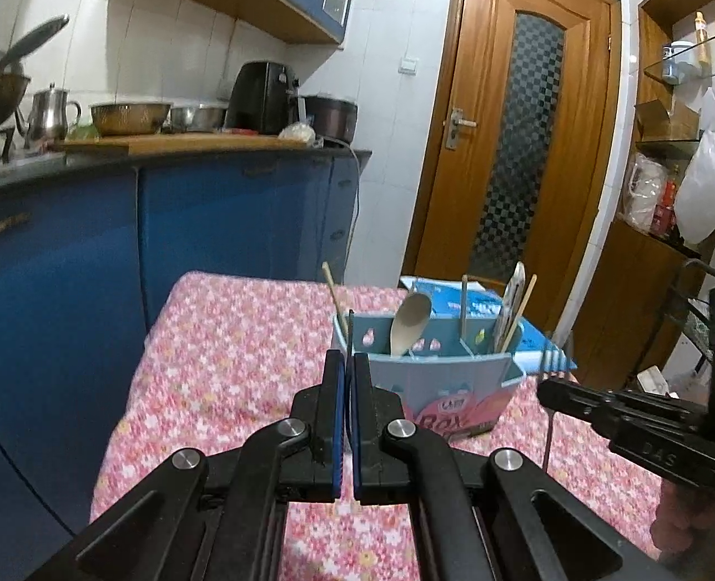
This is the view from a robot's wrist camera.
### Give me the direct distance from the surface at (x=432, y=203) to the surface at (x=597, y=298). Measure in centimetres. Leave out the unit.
86

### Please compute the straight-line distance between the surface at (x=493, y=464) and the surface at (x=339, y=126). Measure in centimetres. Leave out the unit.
145

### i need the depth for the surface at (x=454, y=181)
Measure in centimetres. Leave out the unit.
137

